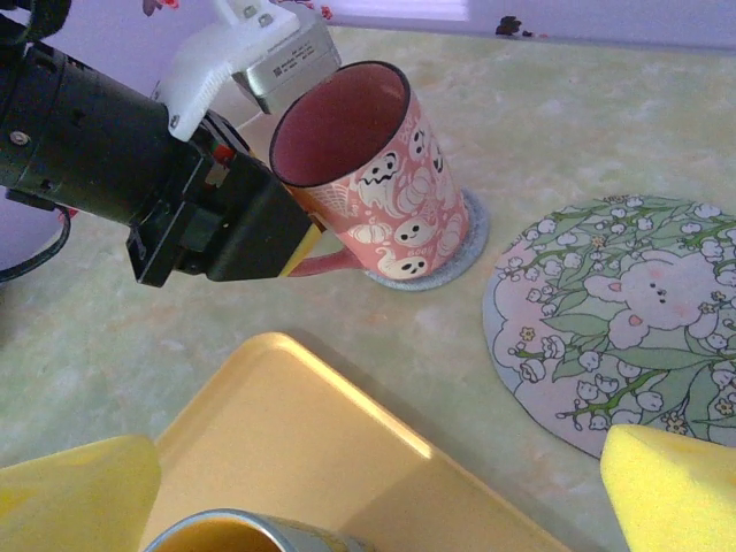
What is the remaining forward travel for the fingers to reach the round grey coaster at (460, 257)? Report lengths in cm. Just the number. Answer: 22.8
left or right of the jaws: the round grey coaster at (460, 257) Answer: right
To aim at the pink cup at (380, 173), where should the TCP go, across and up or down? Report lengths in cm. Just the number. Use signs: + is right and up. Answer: +0.3, +2.5
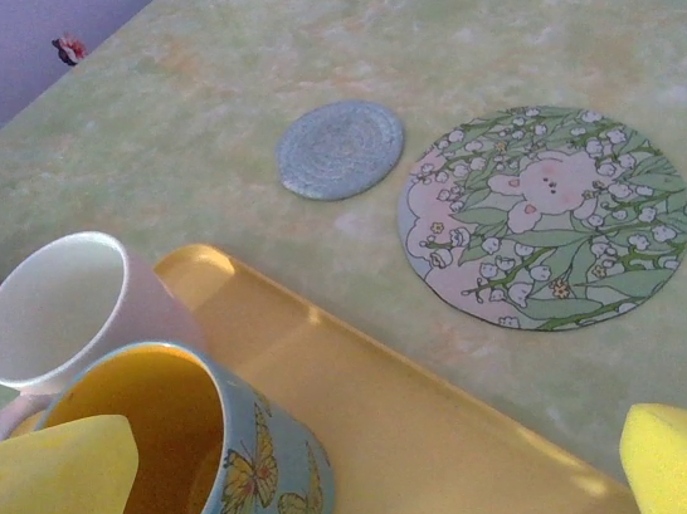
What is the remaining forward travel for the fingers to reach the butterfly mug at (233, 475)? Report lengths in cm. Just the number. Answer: 4.3
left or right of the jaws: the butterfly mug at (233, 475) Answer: left
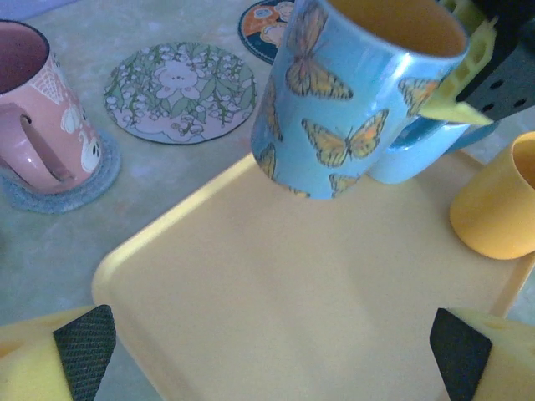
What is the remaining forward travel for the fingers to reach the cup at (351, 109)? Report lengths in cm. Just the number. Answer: 9.1
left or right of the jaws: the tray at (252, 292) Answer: left
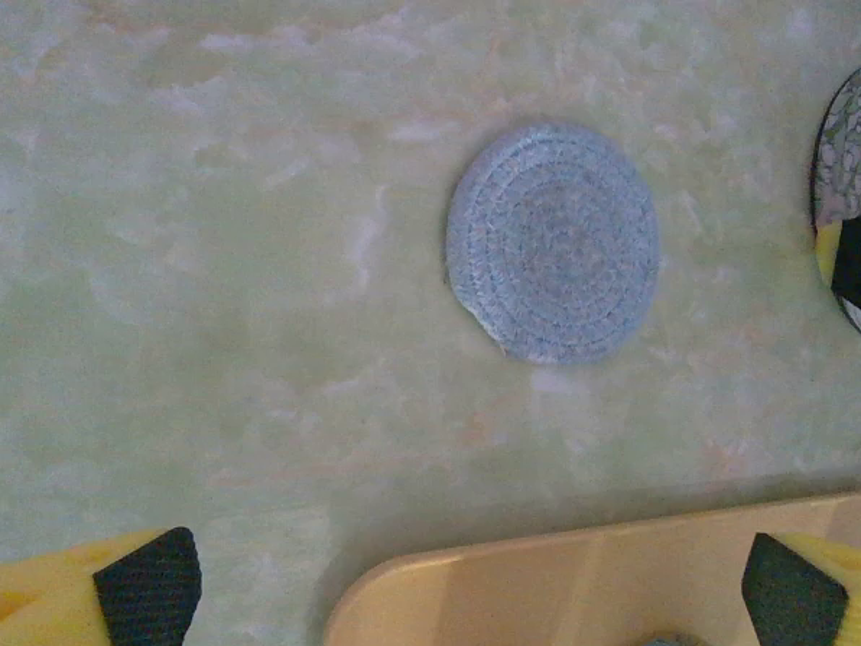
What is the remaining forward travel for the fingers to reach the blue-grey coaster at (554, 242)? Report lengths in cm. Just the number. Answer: 16.7
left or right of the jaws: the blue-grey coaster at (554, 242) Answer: right
